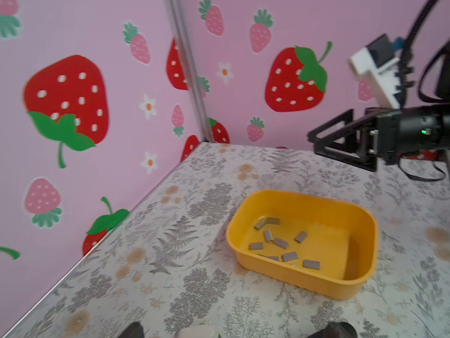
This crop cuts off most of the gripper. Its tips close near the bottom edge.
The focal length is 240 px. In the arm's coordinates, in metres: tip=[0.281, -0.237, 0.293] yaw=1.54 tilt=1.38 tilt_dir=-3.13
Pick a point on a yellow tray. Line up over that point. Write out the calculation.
Yellow tray: at (339, 226)
Where the gripper would land: below the picture
Offset right in the picture ≈ 0.154 m
Offset up in the picture ≈ 0.296 m
Picture right, in the arm's axes = (cos(yaw), sin(yaw)) = (cos(1.54), sin(1.54)) = (0.031, 1.000)
Picture up, in the arm's axes = (-sin(yaw), cos(yaw)) = (-1.000, 0.031)
Move = offset right * picture right + offset up * picture up = 0.154 * (0.031, 1.000) + 0.296 * (-1.000, 0.031) = (-0.291, 0.163) m
Target = tip + move = (0.281, -0.237) + (-0.291, 0.163) = (-0.010, -0.074) m
Distance to move = sqrt((-0.291)^2 + 0.163^2) = 0.334 m
Lined up before the move (within 0.02 m)? 0.334 >= 0.02, so no
